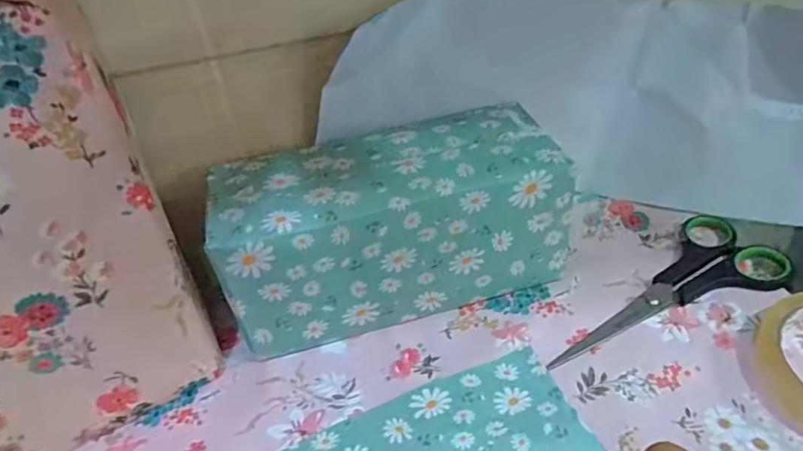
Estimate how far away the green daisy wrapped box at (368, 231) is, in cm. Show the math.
Opposite edges: (211, 267), (575, 186)
Physical span across the view ≈ 21.8 cm
Span in the image = √((575 - 211)² + (267 - 186)²) = 373 px
Focal length ≈ 570 px
Distance from the camera = focal length × physical span / span in the image = 570 × 21.8 / 373 = 33.3 cm
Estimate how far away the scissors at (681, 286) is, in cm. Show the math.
Opposite edges: (546, 365), (791, 277)
Physical span across the view ≈ 15.3 cm
Span in the image = √((791 - 546)² + (365 - 277)²) = 260 px
Distance from the camera = focal length × physical span / span in the image = 570 × 15.3 / 260 = 33.5 cm
